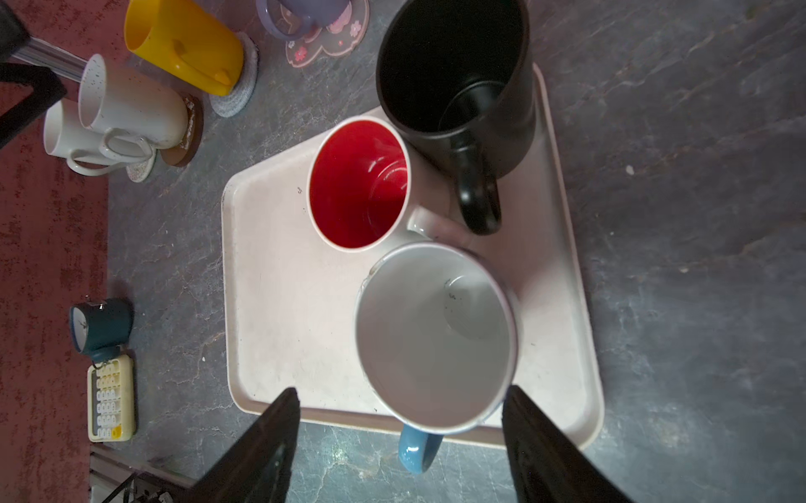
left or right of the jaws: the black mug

right

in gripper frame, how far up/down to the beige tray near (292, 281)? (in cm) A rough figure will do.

down 9

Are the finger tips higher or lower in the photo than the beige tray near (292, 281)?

Lower

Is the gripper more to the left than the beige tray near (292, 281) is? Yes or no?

No

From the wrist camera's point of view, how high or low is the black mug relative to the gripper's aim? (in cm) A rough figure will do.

up 11

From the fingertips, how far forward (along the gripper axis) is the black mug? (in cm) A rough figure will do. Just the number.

17

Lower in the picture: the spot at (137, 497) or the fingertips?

The spot at (137, 497)

